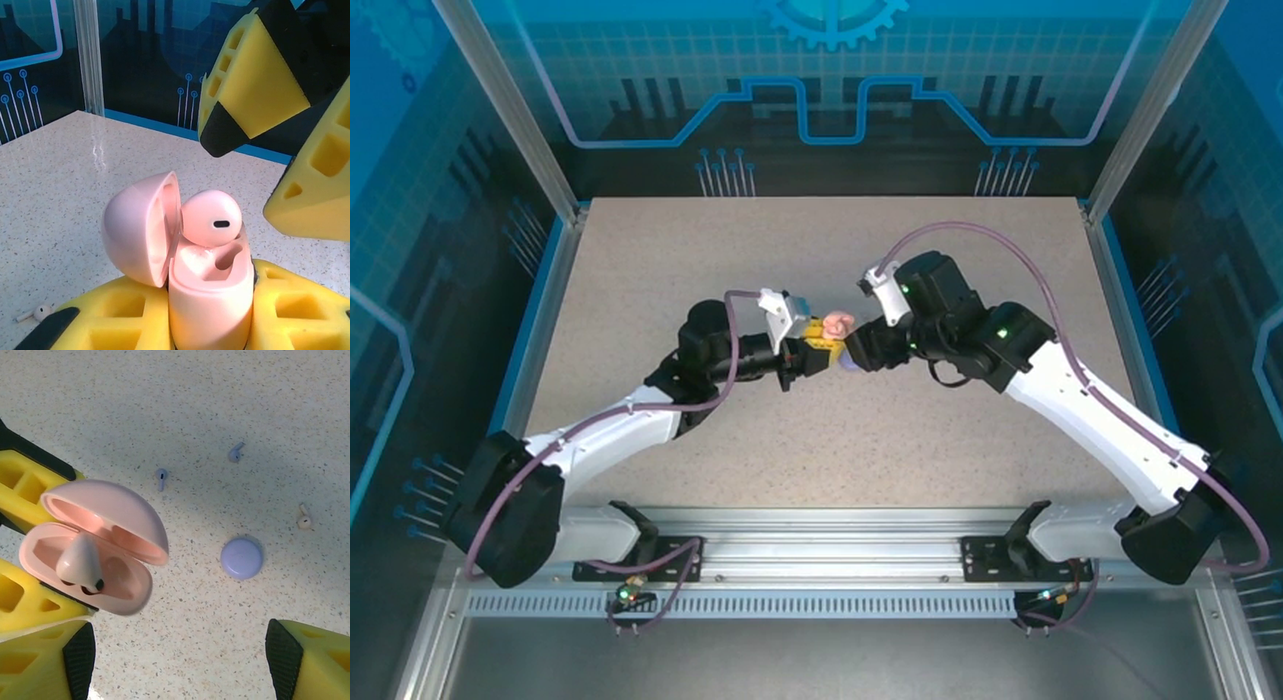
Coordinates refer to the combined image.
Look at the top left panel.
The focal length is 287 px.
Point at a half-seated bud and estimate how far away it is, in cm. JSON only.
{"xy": [210, 220], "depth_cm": 7.2}
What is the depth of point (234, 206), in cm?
7.4
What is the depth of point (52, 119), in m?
0.70
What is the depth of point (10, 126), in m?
0.60
